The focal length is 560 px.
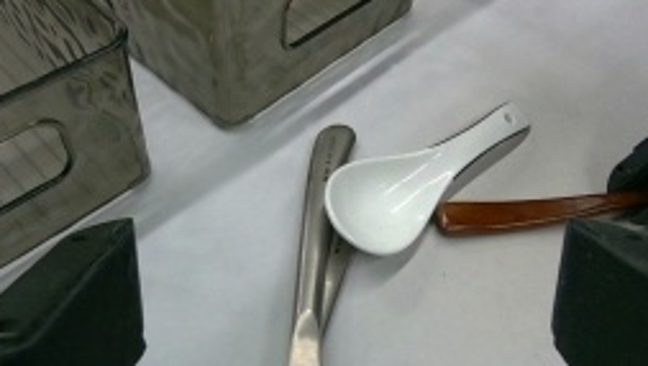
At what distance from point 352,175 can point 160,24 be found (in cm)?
11.1

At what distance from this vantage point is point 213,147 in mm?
262

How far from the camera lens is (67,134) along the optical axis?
7.63 inches

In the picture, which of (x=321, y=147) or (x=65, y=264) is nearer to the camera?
(x=65, y=264)

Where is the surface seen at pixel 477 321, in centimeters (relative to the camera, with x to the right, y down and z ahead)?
(6.1, 5.5, 22.2)

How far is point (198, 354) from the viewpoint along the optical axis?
0.661 feet

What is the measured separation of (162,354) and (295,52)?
149 millimetres

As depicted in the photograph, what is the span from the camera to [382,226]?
23.0cm

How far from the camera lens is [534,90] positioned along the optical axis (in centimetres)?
30.9

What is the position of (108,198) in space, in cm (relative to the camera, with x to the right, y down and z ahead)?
(-9.2, 0.7, 23.3)

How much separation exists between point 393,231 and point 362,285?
2.6 centimetres

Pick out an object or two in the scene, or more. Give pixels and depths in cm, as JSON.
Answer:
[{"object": "white ceramic spoon", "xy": [403, 185], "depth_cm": 24.5}, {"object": "metal utensils", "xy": [313, 326], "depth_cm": 20.2}]

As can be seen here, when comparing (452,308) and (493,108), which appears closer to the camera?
(452,308)

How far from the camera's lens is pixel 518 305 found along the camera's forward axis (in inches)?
8.98

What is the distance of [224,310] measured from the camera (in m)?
0.213

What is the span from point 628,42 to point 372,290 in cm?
24.0

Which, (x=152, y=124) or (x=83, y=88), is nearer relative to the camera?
(x=83, y=88)

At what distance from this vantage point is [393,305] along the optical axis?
22.2cm
